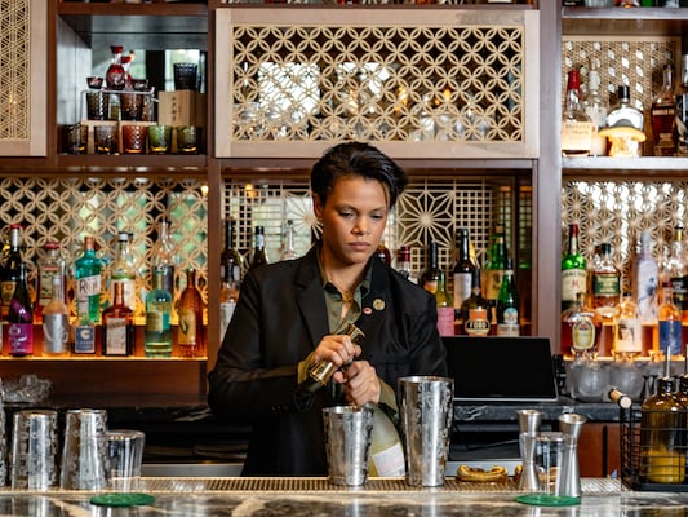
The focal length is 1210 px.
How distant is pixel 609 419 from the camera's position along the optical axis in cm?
340

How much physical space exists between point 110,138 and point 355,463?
202 centimetres

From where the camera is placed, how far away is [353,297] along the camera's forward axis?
8.48 feet

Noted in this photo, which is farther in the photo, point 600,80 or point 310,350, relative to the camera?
point 600,80

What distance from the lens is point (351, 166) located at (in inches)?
98.0

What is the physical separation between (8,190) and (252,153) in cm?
91

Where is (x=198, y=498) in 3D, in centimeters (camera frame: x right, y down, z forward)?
(-23, 38, 192)

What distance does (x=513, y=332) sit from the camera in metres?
3.78

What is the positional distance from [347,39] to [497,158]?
1.92ft

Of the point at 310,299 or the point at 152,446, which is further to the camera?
the point at 152,446

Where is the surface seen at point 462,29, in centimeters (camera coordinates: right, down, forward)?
(36, -70, 367)

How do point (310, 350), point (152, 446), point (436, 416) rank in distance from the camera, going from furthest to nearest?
1. point (152, 446)
2. point (310, 350)
3. point (436, 416)

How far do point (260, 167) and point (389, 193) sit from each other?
47.6 inches

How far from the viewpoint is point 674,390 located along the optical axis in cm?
206

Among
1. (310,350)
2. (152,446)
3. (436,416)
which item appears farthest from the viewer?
(152,446)

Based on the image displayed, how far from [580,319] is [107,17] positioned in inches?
68.5

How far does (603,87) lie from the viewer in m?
4.03

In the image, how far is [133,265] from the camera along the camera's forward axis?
3.98m

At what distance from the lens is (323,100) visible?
366cm

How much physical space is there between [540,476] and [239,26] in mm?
2123

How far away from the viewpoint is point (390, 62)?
3.65 metres

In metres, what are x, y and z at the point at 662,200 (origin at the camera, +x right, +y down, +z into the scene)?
(1.07, -0.19, 4.06)

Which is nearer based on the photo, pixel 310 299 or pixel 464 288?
pixel 310 299
